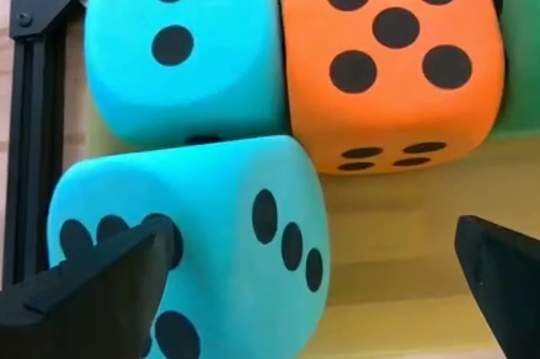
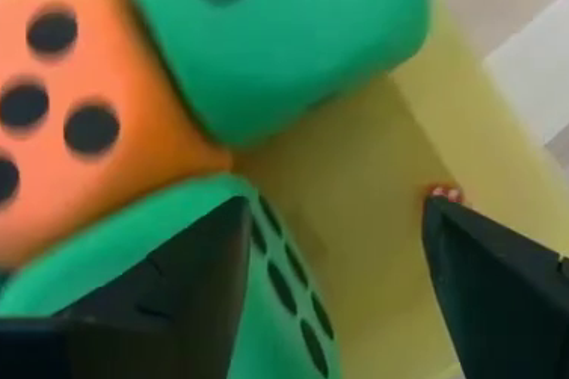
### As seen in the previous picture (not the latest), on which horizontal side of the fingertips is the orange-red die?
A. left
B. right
B

